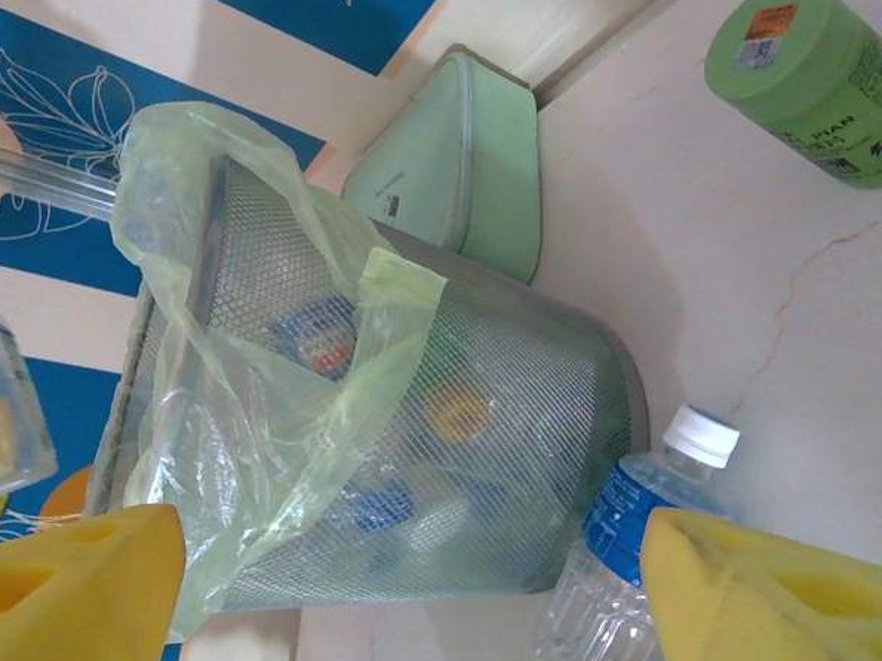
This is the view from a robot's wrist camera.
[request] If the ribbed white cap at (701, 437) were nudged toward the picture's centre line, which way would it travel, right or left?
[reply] left
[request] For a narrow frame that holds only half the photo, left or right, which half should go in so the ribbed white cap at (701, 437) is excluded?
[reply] left
